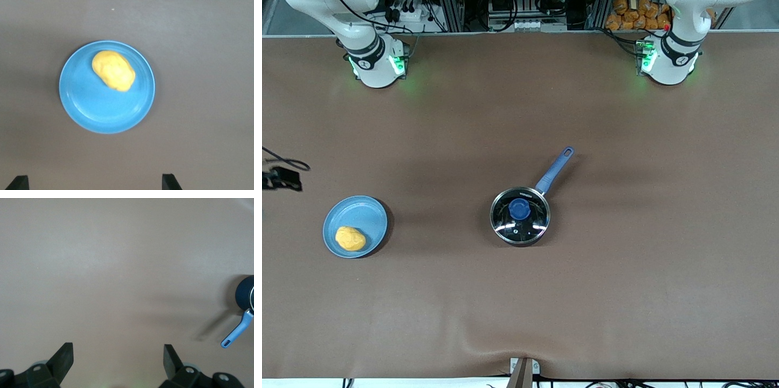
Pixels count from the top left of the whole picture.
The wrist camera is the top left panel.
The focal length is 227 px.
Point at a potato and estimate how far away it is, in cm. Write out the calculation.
Pixel: (112, 70)
Opposite edges: (97, 53), (131, 86)
Apparent size = √((131 − 97)² + (86 − 53)²) = 47 px
Actual size ≈ 9.0 cm
Depth = focal length × actual size ÷ apparent size = 227 × 9.0 ÷ 47 = 43.5 cm
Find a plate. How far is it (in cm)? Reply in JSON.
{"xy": [103, 110], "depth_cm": 48.9}
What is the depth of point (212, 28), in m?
0.442
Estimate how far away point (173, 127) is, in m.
0.503
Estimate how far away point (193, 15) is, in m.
0.436
